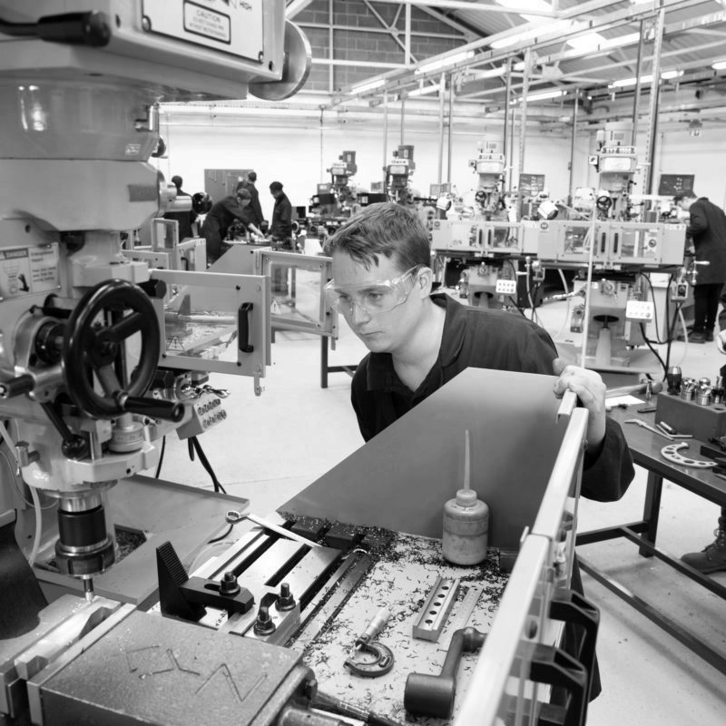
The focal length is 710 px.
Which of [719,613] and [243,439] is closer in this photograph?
[719,613]

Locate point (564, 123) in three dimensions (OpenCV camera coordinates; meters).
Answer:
(3.49, -4.15, 12.25)

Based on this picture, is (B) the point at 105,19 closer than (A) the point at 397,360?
Yes

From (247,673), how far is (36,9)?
64 centimetres

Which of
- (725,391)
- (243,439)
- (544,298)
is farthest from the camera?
(544,298)

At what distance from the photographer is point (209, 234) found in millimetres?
6719

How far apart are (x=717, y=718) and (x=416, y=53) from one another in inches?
420

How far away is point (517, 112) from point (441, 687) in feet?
40.0

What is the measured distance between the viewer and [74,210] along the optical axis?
30.7 inches

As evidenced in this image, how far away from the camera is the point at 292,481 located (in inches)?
130

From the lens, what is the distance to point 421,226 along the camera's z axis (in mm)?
1509

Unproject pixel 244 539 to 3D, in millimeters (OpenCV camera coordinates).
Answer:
(-206, 307, 1227)

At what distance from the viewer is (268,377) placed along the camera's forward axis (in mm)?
4941

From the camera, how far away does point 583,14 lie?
4.60 m

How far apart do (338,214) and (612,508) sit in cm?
583

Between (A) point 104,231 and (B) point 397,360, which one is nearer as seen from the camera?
(A) point 104,231

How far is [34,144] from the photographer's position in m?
0.74

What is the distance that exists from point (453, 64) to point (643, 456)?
5512 millimetres

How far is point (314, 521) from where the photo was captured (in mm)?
1285

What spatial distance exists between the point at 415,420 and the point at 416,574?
0.25 metres

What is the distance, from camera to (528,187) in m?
7.67

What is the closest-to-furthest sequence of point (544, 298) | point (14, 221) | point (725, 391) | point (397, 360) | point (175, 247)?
point (14, 221) → point (397, 360) → point (725, 391) → point (175, 247) → point (544, 298)

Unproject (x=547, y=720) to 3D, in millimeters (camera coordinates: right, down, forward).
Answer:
(201, 389, 769)
